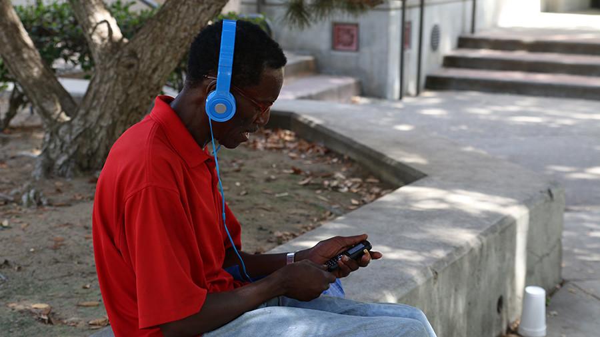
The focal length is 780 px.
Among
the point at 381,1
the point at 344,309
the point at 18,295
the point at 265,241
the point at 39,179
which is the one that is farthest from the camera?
the point at 381,1

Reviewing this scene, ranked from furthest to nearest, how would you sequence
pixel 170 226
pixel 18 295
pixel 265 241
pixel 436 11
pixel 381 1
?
pixel 436 11
pixel 381 1
pixel 265 241
pixel 18 295
pixel 170 226

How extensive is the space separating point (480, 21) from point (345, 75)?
3408 millimetres

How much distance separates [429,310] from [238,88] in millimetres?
1662

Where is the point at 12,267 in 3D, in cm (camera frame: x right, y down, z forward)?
(-152, 53, 413)

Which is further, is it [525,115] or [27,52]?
[525,115]

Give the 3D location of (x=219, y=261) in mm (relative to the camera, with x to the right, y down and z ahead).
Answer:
(-250, 288, 2424)

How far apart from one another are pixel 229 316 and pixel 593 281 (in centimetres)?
334

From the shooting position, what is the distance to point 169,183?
2074 millimetres

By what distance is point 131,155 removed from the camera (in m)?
2.09

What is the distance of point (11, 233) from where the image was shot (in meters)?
4.62

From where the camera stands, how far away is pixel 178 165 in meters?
2.14

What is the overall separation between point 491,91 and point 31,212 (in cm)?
756

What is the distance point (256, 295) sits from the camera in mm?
2271

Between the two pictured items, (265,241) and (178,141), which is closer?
(178,141)

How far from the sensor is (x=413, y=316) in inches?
96.0

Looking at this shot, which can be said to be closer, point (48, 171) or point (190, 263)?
point (190, 263)

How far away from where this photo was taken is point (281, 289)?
2301 millimetres

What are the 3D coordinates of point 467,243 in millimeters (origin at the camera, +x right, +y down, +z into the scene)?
(810, 364, 3768)

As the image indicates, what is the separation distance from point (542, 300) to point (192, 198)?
2557 mm

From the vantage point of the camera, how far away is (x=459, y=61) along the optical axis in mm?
11773

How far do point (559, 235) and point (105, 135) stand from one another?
10.3ft

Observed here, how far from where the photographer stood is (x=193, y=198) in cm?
221
